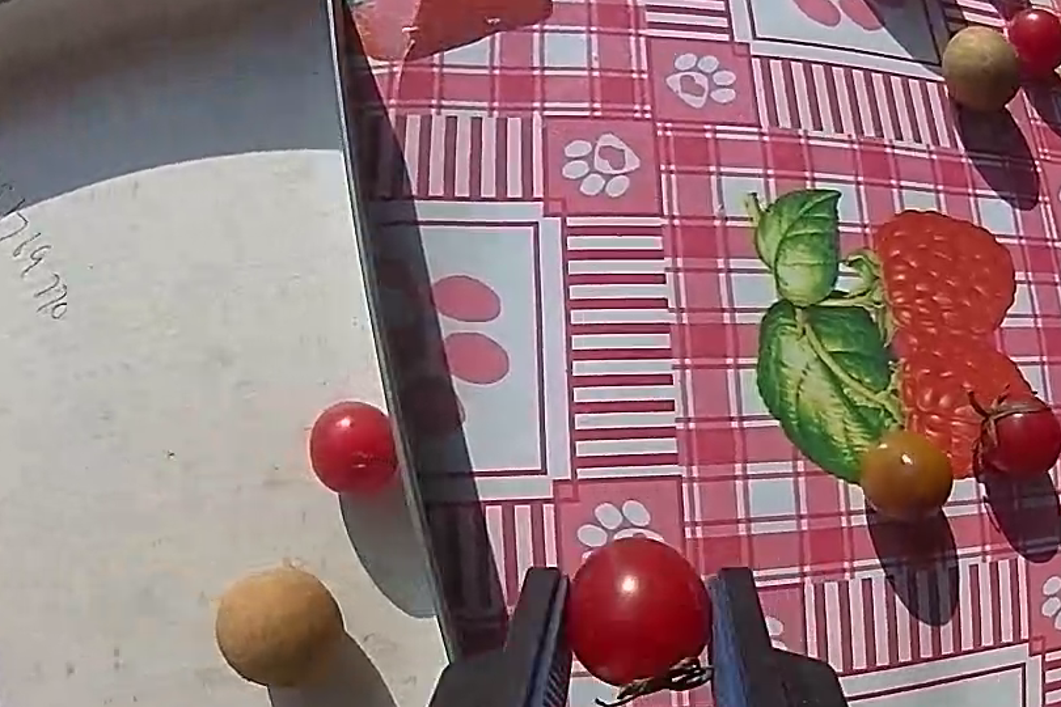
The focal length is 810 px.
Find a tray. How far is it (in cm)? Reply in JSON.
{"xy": [39, 272], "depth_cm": 16.4}
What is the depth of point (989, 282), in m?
0.219
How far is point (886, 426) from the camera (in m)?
0.203
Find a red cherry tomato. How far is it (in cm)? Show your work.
Pixel: (635, 597)
Edges: (602, 548), (664, 672)
Apparent span = sqrt((664 - 602)**2 + (672 - 548)**2) = 139 px
Real span ~ 2.1 cm
Distance from the camera = focal length * real span / apparent span = 810 * 2.1 / 139 = 12.2 cm
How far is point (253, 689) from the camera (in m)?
0.159
